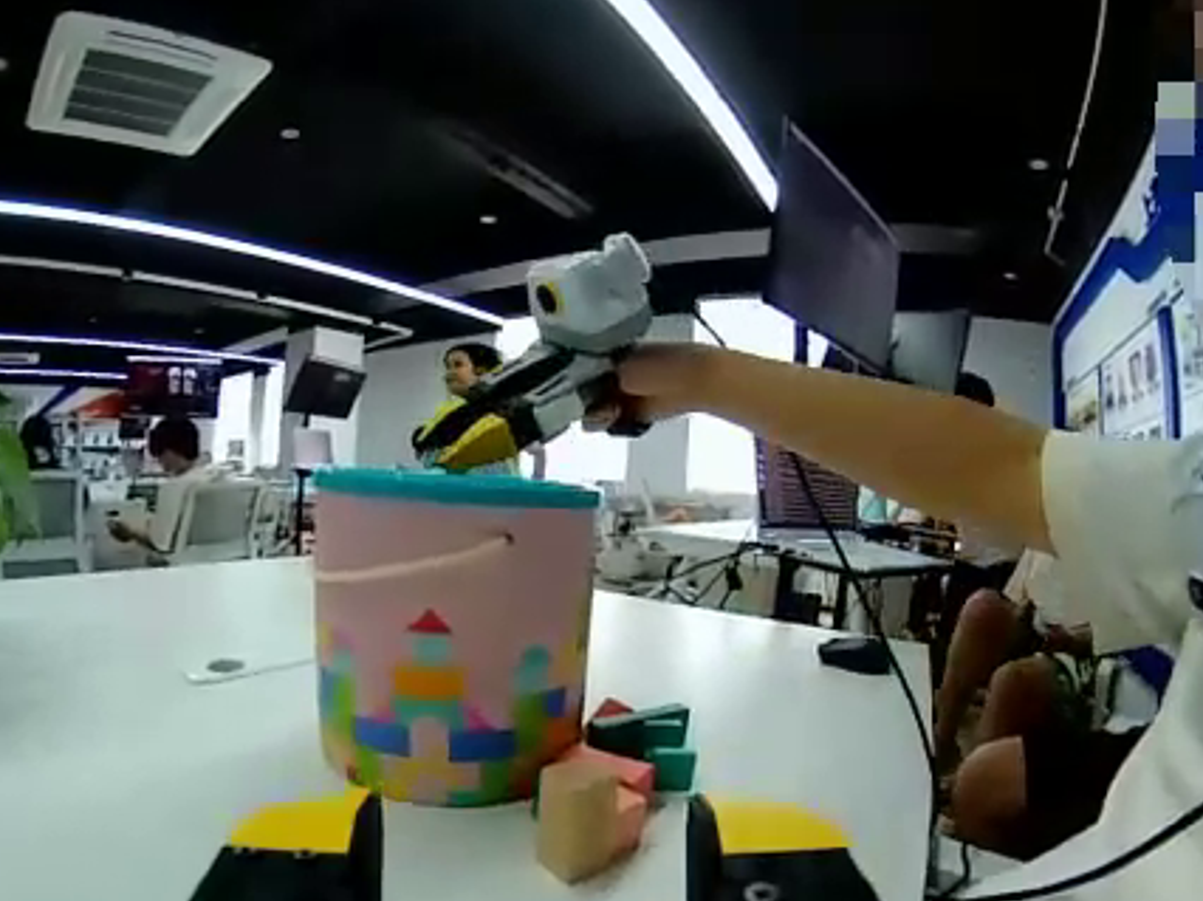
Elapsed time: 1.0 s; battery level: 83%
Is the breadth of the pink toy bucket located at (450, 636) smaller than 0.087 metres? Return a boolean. False
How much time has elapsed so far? 1.0 s
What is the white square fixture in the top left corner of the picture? It is a ceiling air conditioning unit with a grille.
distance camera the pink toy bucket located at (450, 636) Approximately 0.331 metres
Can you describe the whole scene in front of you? I'm at a white table in an office with a dark ceiling and strip lights, facing a pink bucket with a castle design and a few colored blocks beside it. An arm reaches in from the right, holding a white, black and yellow gripper device above the bucket. Other people, chairs and monitors are visible in the background.
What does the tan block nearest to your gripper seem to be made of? It seems to be made of wood.
